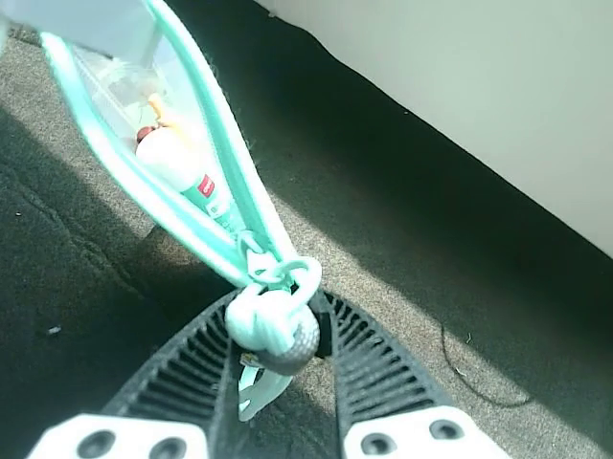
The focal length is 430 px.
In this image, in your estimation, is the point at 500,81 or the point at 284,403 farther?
the point at 500,81

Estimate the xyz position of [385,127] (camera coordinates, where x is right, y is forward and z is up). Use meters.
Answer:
(0.066, 0.419, 0.099)

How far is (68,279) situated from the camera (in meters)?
0.30

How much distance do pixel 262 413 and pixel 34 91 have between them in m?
0.32

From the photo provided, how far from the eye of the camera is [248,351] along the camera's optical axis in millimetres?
103

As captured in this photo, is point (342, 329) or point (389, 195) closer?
point (342, 329)

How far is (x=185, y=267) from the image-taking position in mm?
316

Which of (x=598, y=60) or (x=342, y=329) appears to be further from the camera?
(x=598, y=60)

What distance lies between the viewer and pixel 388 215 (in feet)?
1.23

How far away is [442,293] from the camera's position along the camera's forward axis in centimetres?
34.9

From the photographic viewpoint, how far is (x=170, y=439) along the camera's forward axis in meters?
0.07

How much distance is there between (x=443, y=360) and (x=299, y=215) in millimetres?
158

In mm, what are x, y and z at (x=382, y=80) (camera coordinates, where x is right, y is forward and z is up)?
(67, 439, 152)

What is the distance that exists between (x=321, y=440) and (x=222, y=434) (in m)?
0.23

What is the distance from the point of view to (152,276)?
308mm

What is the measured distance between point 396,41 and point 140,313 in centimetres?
32.1

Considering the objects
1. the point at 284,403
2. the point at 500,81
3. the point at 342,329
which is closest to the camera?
the point at 342,329

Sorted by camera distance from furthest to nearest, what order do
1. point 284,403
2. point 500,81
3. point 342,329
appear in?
point 500,81 → point 284,403 → point 342,329

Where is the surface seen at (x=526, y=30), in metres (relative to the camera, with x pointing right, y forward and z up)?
(0.158, 0.327, 0.151)

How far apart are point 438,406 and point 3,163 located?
366 millimetres

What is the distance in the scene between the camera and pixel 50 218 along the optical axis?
1.029 feet

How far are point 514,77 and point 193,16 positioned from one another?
311mm

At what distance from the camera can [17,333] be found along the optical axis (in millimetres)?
275
